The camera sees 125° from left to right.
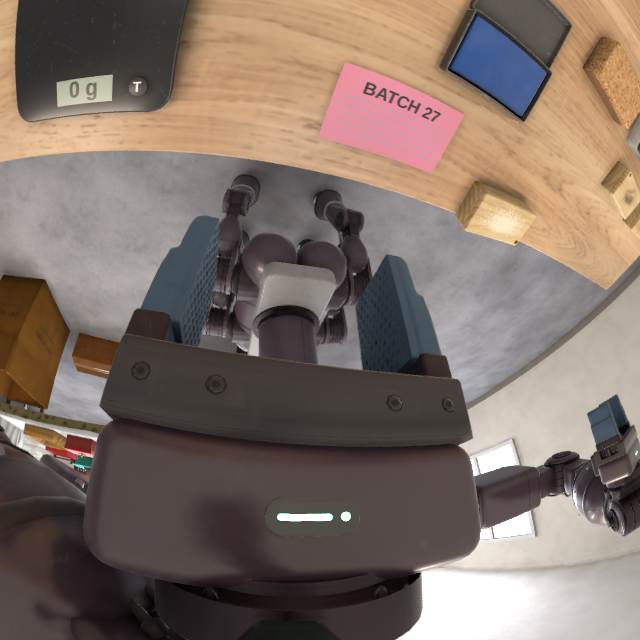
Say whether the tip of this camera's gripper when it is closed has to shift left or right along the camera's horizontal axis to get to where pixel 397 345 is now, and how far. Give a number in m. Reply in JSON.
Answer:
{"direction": "right", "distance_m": 0.038}

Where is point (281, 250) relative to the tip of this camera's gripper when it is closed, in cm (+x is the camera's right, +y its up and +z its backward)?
(-8.7, 15.2, -59.4)

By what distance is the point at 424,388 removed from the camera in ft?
0.248

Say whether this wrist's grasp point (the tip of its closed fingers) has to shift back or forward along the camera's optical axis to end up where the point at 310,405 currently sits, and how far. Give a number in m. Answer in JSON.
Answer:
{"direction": "back", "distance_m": 0.065}

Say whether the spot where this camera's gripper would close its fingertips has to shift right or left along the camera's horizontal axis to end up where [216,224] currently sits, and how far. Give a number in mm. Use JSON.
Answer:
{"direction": "left", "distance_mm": 29}

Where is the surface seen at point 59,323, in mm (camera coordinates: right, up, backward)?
(-1764, -24, -1437)

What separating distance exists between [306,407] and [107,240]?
1.536 metres

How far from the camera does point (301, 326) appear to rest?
769 mm

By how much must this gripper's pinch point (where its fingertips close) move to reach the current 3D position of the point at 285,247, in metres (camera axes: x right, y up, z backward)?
(-0.078, 0.162, -0.605)

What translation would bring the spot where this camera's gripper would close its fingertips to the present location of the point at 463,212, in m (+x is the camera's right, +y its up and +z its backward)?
(0.180, 0.103, -0.174)

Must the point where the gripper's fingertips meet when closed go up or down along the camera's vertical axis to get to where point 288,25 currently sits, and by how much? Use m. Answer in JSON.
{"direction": "up", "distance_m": 0.205}

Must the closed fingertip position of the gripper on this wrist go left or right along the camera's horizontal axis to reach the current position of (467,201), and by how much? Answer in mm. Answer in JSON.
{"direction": "right", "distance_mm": 183}

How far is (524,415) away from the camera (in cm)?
317.4

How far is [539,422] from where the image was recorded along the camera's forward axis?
9.570 ft

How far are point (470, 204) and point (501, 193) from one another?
47 mm

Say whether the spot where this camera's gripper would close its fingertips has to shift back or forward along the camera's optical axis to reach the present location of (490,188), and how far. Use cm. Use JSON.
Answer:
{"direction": "forward", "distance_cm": 14.8}

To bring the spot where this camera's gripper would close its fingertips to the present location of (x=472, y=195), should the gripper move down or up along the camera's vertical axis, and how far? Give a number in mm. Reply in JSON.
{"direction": "up", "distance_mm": 119}

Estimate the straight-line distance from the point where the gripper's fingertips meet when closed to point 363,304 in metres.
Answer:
0.037

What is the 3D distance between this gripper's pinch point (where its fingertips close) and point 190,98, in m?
0.199
